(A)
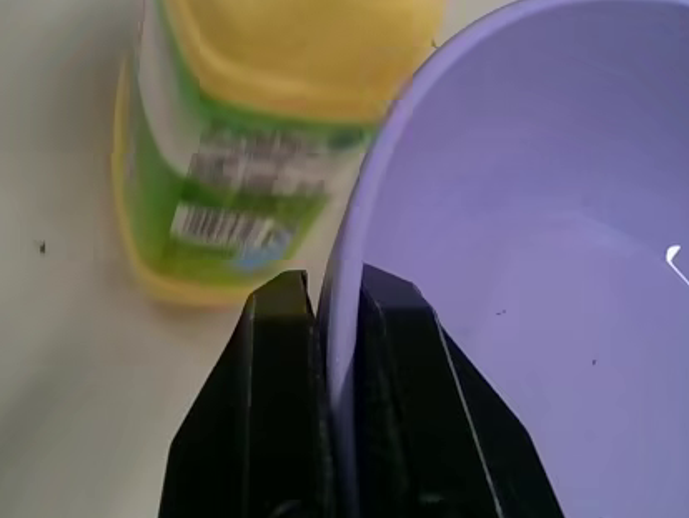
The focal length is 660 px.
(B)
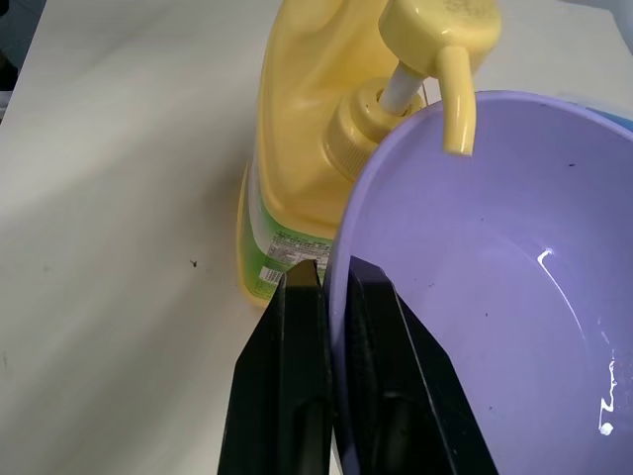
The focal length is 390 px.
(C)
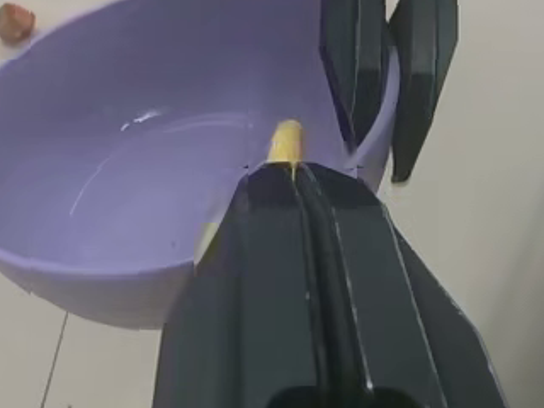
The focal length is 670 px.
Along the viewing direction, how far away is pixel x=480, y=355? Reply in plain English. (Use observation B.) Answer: 4.9 in.
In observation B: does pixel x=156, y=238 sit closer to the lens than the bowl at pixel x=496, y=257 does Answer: no
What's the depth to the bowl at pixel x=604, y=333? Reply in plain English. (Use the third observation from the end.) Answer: 5.4 in from the camera.
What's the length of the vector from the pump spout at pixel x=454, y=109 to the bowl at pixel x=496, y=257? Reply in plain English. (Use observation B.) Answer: Looks like 2.9 in.
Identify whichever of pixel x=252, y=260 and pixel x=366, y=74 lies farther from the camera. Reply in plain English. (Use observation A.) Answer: Pixel x=252, y=260 is further.
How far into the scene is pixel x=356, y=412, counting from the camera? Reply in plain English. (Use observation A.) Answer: That's 2.9 in.
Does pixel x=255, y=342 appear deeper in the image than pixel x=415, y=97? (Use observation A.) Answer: no
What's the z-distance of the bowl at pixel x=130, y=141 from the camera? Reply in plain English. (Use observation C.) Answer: Close to 9.2 in.
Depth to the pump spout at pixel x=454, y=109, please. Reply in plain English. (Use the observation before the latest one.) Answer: 3.1 in, roughly.
